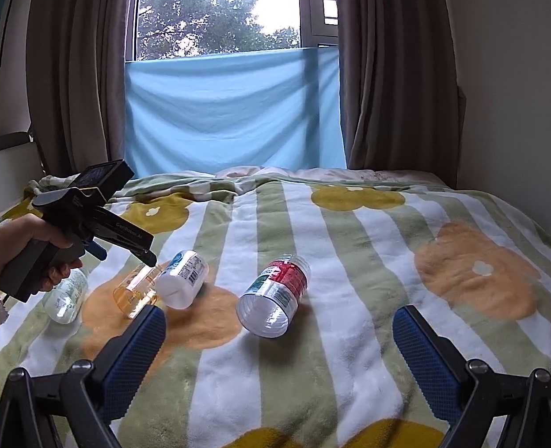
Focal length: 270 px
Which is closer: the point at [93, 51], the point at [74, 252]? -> the point at [74, 252]
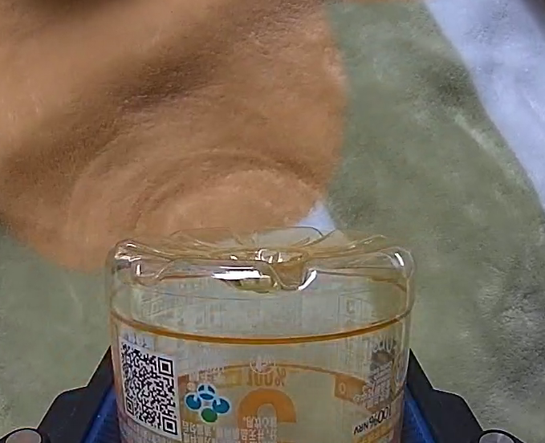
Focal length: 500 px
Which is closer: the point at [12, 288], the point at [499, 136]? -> the point at [12, 288]
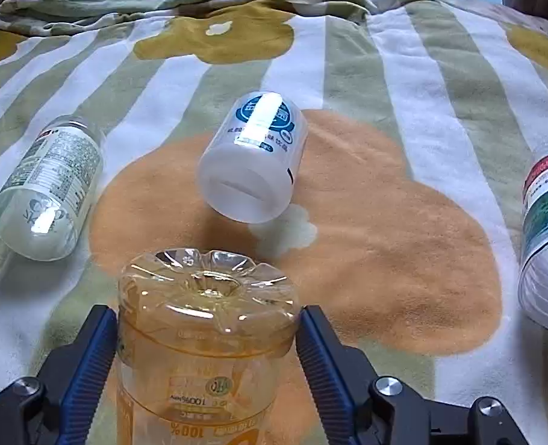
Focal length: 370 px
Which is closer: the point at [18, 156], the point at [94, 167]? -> the point at [94, 167]
